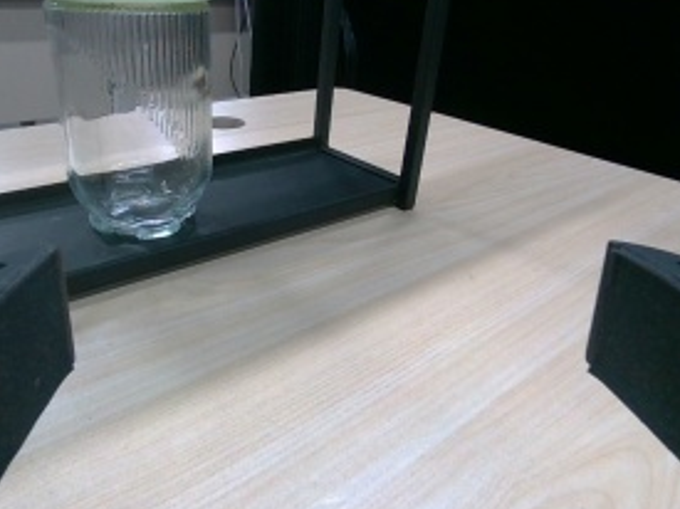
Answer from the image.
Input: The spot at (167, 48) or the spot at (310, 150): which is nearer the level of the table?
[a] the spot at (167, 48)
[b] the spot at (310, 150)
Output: [b]
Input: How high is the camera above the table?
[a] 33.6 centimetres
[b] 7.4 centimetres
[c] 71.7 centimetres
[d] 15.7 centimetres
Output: [d]
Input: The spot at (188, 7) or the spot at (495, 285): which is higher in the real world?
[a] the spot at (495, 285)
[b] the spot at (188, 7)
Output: [b]
